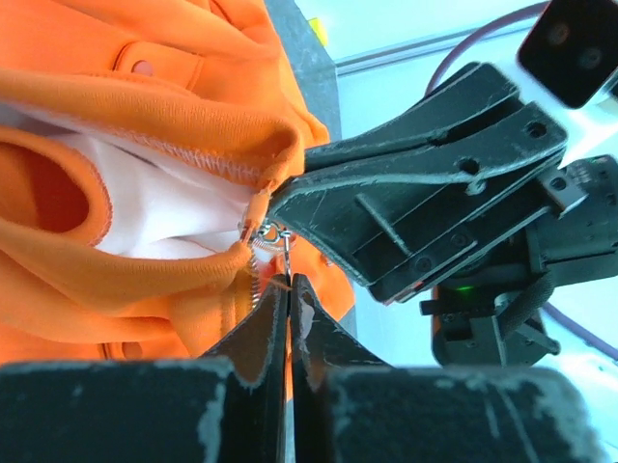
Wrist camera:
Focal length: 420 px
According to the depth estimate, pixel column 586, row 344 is 30cm from the camera.
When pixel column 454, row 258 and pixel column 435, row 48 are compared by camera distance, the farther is pixel column 435, row 48.
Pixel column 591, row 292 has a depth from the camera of 70cm.
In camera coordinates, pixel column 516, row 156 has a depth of 16cm.
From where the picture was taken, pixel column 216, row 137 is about 12cm away.
